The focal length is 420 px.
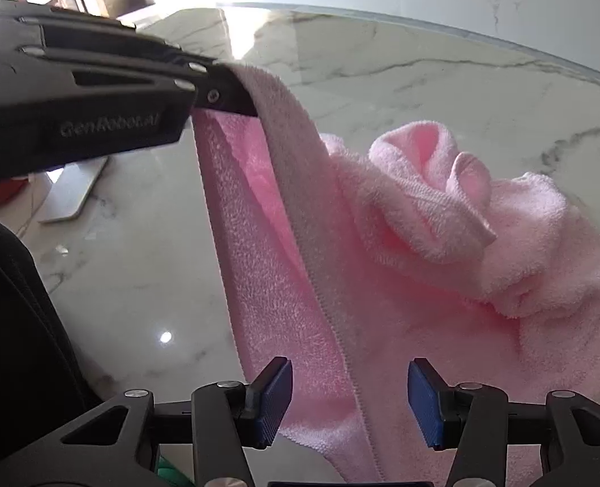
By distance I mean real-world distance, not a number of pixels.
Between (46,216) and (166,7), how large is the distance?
2.322 m

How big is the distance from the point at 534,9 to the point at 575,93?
108.2cm

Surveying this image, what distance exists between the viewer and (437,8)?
54.00 inches

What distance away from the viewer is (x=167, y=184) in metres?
0.395

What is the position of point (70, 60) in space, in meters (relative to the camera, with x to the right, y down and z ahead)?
(-0.070, -0.054, 0.104)

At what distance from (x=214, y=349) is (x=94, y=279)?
0.142 metres

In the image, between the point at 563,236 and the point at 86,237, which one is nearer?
the point at 563,236

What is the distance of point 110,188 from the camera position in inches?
16.20

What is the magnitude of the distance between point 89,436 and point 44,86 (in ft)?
0.258

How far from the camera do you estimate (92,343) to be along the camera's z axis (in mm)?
297

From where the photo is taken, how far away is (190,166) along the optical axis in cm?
40.7

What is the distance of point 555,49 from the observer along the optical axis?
1.189 m

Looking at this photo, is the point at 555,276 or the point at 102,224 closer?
the point at 555,276

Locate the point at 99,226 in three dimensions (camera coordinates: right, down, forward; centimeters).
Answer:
(-19.5, -1.8, 37.8)

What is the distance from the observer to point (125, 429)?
2.81 inches

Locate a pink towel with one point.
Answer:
(467, 236)

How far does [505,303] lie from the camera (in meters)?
0.214

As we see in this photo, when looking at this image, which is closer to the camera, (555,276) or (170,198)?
(555,276)
